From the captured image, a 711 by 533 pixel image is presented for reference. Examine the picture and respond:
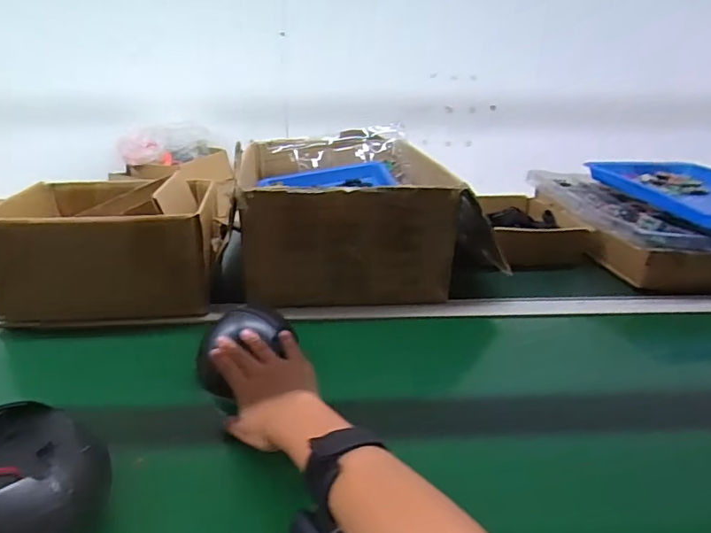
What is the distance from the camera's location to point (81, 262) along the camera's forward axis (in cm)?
63.7

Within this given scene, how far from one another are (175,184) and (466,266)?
0.51 metres

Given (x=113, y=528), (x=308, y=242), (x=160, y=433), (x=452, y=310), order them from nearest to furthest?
(x=113, y=528) < (x=160, y=433) < (x=308, y=242) < (x=452, y=310)

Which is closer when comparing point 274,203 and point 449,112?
point 274,203

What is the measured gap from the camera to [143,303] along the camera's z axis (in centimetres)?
67.2

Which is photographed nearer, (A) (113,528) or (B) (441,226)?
(A) (113,528)

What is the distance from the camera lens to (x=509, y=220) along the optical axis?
36.45 inches

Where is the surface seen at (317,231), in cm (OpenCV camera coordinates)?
(-5.2, -4.7, 67.7)

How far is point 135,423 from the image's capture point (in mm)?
588

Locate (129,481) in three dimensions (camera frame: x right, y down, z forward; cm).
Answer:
(-20.4, 19.4, 44.3)

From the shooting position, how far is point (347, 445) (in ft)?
1.08

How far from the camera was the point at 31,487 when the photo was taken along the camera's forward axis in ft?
1.04

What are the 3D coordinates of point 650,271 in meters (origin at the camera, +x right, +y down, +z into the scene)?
(0.456, 0.008, 0.813)

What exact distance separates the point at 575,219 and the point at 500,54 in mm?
1340

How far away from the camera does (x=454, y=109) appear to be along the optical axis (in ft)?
7.08

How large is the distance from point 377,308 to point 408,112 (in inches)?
68.75

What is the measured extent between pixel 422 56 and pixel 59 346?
1919 mm

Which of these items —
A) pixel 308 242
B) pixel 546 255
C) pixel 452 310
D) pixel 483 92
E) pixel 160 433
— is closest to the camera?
pixel 160 433

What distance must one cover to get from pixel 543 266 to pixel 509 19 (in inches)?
54.66

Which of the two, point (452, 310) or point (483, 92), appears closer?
point (452, 310)

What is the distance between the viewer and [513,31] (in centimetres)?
195.9

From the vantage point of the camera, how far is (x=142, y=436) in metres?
0.59

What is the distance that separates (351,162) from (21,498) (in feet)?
2.74
